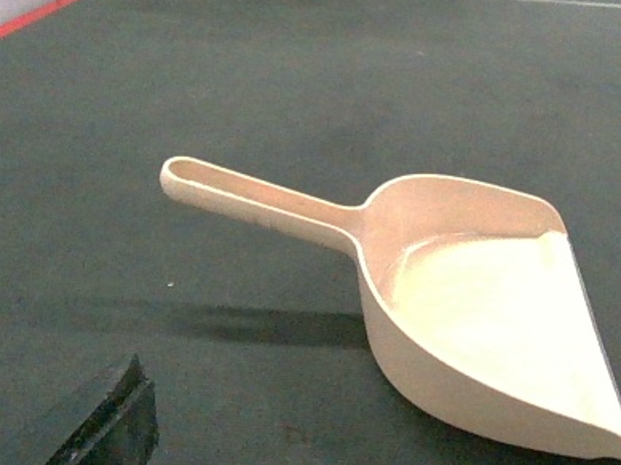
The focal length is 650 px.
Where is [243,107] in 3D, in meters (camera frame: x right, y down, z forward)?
(-0.077, -0.145, 0.755)

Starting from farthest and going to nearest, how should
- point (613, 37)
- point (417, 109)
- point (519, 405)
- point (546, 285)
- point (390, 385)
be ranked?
point (613, 37)
point (417, 109)
point (546, 285)
point (390, 385)
point (519, 405)

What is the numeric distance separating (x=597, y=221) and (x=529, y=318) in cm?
17.7

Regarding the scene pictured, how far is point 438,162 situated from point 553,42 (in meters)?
0.557

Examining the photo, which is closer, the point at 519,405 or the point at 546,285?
the point at 519,405

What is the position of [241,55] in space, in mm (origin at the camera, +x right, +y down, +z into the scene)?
(-98, -257, 935)

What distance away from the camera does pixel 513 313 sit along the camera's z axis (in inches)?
16.71

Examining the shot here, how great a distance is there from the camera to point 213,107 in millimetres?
753

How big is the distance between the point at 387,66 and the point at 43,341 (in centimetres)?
64.8

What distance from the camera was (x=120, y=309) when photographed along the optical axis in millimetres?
436

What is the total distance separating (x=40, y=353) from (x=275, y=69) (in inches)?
22.73

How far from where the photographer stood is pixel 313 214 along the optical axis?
1.329ft

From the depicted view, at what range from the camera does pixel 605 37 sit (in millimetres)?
1094

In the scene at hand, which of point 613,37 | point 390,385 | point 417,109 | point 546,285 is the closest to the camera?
point 390,385

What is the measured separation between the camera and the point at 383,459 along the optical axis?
331 millimetres

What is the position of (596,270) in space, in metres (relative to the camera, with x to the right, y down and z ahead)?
(0.220, 0.030, 0.476)

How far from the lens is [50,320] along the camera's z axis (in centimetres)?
42.5

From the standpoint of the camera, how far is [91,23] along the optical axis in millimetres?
1054

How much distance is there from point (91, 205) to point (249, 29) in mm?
600

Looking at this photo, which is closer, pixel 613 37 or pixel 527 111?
pixel 527 111

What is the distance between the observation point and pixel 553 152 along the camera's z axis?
676 millimetres

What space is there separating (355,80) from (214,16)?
15.40 inches

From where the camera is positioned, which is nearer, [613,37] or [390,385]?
[390,385]
